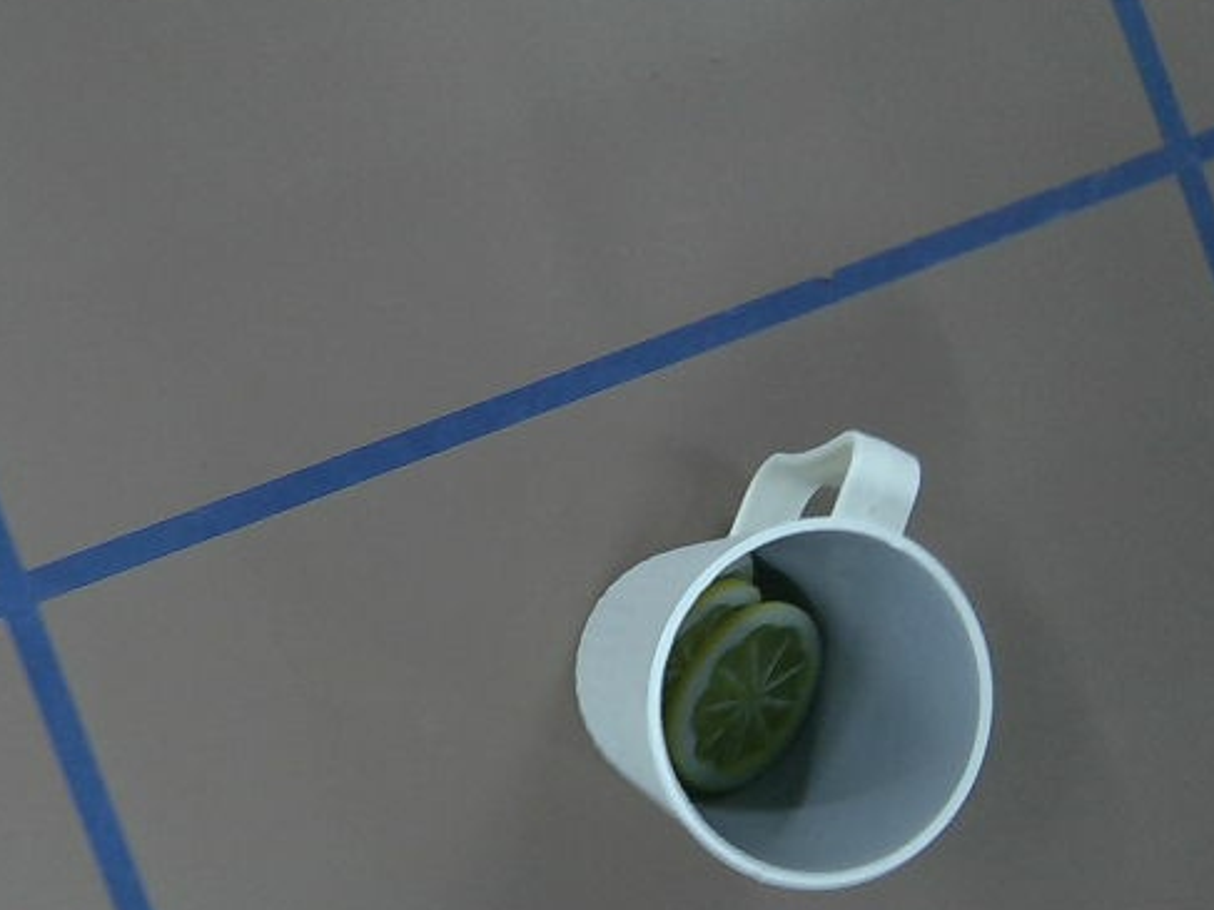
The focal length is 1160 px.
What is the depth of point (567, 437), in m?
0.360
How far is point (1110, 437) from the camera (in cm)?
38.1
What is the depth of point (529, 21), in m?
0.361
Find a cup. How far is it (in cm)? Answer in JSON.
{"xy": [878, 771], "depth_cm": 30.9}
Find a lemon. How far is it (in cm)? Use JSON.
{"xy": [741, 699], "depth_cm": 33.8}
